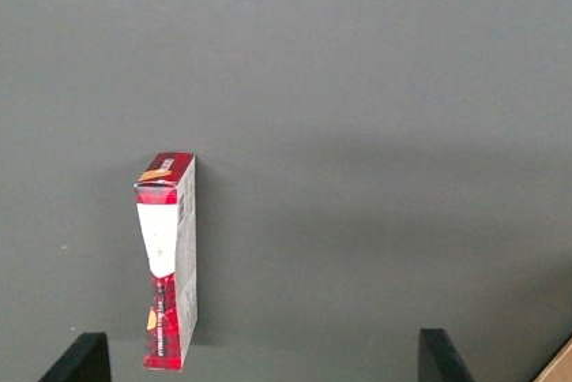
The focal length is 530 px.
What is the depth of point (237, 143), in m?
0.58
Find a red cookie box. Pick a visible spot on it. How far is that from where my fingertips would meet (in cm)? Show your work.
Where the fingertips would meet: pixel (260, 336), depth ≈ 16.3 cm
Red cookie box: pixel (169, 261), depth ≈ 51.7 cm
Ahead = object depth − fingertip depth = 51.7 − 16.3 = 35.4 cm
Right of the fingertips ≈ -11.5 cm
Down from the fingertips ≈ 4.0 cm
Distance = √(ahead² + right² + down²) = √(35.4² + (-11.5)² + 4.0²) = 37.4 cm
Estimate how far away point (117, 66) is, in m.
0.56
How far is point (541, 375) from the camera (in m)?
0.65
